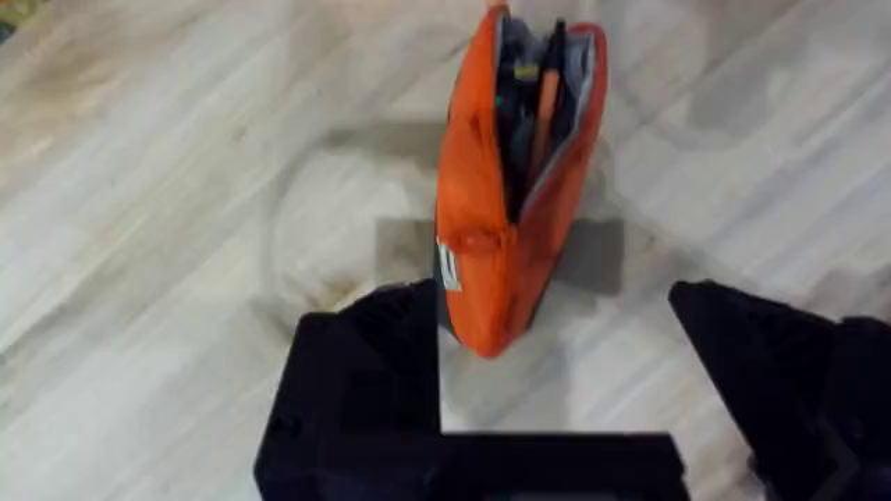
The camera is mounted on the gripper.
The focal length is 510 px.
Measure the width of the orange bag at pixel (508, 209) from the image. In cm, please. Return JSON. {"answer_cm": 9.3}
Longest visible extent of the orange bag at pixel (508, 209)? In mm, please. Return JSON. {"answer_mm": 225}
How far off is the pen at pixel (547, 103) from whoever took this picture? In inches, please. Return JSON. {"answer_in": 13.2}
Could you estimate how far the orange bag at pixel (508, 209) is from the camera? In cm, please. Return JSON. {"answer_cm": 29.8}
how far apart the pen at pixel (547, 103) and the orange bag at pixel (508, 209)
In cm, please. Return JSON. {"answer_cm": 8.8}
